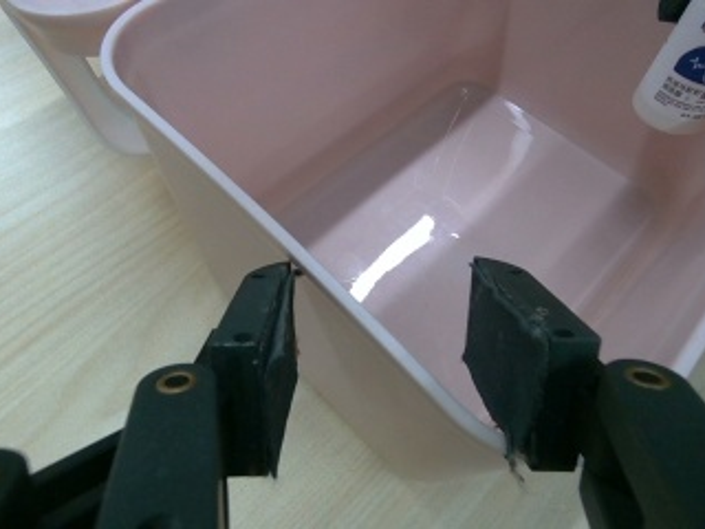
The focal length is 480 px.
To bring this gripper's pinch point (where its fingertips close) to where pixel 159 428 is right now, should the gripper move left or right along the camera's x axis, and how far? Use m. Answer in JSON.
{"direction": "left", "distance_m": 0.031}

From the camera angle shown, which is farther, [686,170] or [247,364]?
[686,170]

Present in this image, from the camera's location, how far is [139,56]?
0.398 feet

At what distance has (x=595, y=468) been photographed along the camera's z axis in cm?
6.7

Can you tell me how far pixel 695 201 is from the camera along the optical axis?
0.24m

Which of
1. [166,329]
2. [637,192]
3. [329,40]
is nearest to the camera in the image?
[329,40]

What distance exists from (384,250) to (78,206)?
16.2 cm

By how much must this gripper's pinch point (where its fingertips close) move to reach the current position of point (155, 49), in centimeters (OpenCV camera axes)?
(-6.0, -6.5, 1.2)

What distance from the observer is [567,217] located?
10.21 inches

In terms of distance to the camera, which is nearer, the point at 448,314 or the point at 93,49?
the point at 93,49

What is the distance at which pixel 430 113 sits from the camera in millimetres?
286

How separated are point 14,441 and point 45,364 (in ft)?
0.11

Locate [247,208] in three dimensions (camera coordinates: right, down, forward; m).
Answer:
(-0.020, -0.011, 0.093)

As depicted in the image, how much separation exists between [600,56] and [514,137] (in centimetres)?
5.9

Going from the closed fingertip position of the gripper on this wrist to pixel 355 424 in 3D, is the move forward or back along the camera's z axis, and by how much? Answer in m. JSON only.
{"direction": "forward", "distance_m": 0.076}

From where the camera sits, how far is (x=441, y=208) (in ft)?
0.84

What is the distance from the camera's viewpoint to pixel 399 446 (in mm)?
142

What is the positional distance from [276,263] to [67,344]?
16.2 cm

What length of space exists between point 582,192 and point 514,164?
0.04 metres

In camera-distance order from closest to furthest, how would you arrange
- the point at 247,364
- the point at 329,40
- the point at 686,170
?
the point at 247,364 < the point at 329,40 < the point at 686,170

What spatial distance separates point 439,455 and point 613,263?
0.627 ft

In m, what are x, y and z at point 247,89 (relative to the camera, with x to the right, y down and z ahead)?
(-0.039, -0.065, 0.176)

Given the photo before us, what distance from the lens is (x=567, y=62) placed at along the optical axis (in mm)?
259

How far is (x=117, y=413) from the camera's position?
20.2 centimetres

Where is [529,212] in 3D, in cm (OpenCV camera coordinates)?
(9.6, -2.8, 25.9)

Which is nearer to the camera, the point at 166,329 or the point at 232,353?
the point at 232,353

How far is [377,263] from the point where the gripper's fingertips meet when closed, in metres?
0.13
